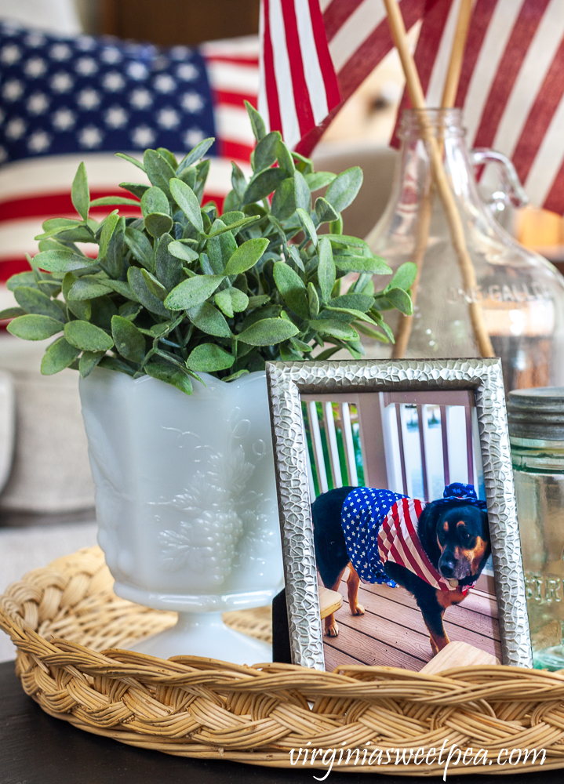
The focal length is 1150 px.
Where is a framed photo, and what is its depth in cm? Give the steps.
Position in the image: (398, 512)
Edge pixels: (367, 361), (423, 665)
Span in the image = √((423 − 367)² + (665 − 361)²) = 309 px
Physical span ≈ 16.3 cm
Depth = focal length × physical span ÷ span in the image = 1150 × 16.3 ÷ 309 = 60.7 cm
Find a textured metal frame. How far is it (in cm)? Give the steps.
Position in the image: (299, 488)
Edge pixels: (303, 364), (529, 665)
Span in the image = √((529 − 303)² + (665 − 364)²) = 376 px
Physical span ≈ 19.9 cm
Depth = focal length × physical span ÷ span in the image = 1150 × 19.9 ÷ 376 = 60.9 cm
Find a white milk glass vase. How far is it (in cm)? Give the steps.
Position in the image: (186, 505)
Edge pixels: (158, 380), (223, 658)
Span in the image = √((223 − 158)² + (658 − 380)²) = 285 px
Physical span ≈ 16.4 cm
Depth = focal length × physical span ÷ span in the image = 1150 × 16.4 ÷ 285 = 66.2 cm
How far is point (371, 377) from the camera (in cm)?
61.3
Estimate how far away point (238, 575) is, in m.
0.673
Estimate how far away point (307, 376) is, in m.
0.611
